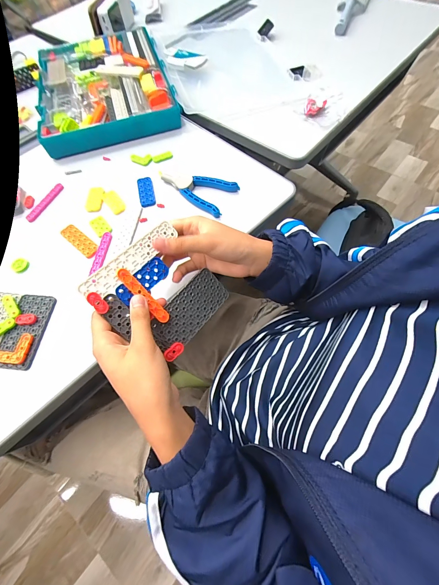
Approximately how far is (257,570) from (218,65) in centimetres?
99.1

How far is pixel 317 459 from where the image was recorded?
0.554 ft

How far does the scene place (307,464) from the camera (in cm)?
16.4

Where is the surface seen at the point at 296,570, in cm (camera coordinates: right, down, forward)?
(5.8, 20.8, 20.0)

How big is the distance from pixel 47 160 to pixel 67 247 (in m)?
0.231

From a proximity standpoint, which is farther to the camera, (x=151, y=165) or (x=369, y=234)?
(x=369, y=234)

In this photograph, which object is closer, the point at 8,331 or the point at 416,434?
the point at 416,434

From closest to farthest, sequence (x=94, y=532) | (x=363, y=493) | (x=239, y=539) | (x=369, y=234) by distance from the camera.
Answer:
(x=363, y=493), (x=239, y=539), (x=369, y=234), (x=94, y=532)

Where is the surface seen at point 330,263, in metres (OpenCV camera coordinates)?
(0.141, -0.037, 0.342)

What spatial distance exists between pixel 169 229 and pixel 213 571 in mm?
332

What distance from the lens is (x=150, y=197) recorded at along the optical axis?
0.443 meters

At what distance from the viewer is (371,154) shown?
4.342 feet

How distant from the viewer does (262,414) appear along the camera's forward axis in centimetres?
31.9

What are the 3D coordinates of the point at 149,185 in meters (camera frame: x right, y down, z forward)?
(-0.119, -0.182, 0.456)

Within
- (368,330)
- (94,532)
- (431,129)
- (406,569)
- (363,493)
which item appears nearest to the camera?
(406,569)

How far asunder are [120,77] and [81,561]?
1.194 meters

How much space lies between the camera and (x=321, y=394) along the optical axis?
0.213 meters

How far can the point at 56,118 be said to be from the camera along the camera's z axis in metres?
0.496

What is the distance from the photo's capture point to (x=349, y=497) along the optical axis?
0.133 metres

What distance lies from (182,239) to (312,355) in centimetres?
19.7

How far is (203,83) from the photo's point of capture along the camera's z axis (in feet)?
2.003

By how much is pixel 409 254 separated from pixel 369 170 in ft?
4.405

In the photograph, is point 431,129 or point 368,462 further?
point 431,129
